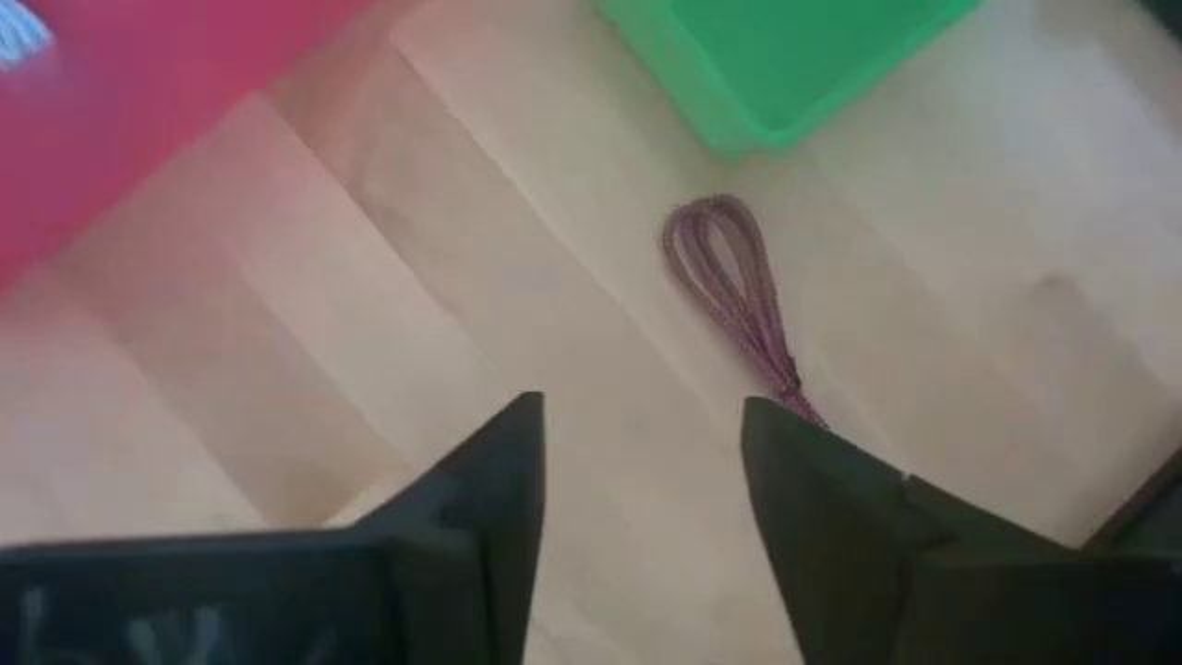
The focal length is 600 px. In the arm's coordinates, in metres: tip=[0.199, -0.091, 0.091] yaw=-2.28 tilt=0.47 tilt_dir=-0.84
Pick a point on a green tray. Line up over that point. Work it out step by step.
Green tray: at (785, 58)
Going straight down, the gripper lands at: (602, 412)
Gap right in the picture ≈ 0.066 m
Gap up in the picture ≈ 0.129 m
Picture right, in the arm's axes = (cos(yaw), sin(yaw)) = (cos(-2.28), sin(-2.28)) = (-0.651, -0.759)
Picture up, in the arm's axes = (-sin(yaw), cos(yaw)) = (0.759, -0.651)
Move = gap right × picture right + gap up × picture up = 0.066 × (-0.651, -0.759) + 0.129 × (0.759, -0.651) = (0.055, -0.134) m
Target = tip + move = (0.199, -0.091) + (0.055, -0.134) = (0.254, -0.225) m
Distance to move = √(0.055² + (-0.134)²) = 0.145 m
Lined up before moving (within 0.02 m)? 0.145 ≥ 0.02, so no
